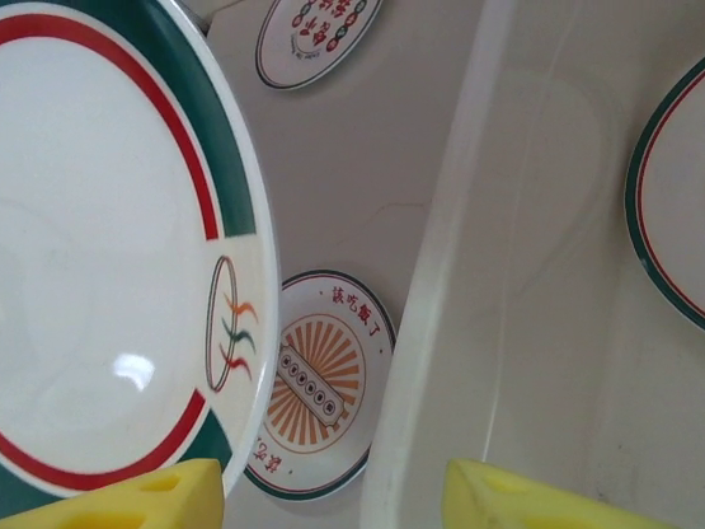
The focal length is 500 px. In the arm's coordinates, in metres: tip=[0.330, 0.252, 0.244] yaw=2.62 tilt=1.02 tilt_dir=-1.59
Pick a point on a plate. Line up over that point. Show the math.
Plate: at (316, 435)
Where the gripper would land: (597, 496)
Gap right in the image ≈ -0.188 m
Gap up in the image ≈ 0.046 m
Image right, in the arm's axes = (cos(yaw), sin(yaw)) = (cos(2.62), sin(2.62)) = (-0.867, 0.498)
Image up, in the arm's axes = (-sin(yaw), cos(yaw)) = (-0.498, -0.867)
Move = gap right * image right + gap up * image up = -0.188 * (-0.867, 0.498) + 0.046 * (-0.498, -0.867) = (0.140, -0.134) m
New position = tip + move = (0.330, 0.252) + (0.140, -0.134) = (0.470, 0.118) m
Distance to move = sqrt(0.140^2 + (-0.134)^2) = 0.194 m
Lined up to begin with (within 0.02 m)? 0.194 >= 0.02, so no
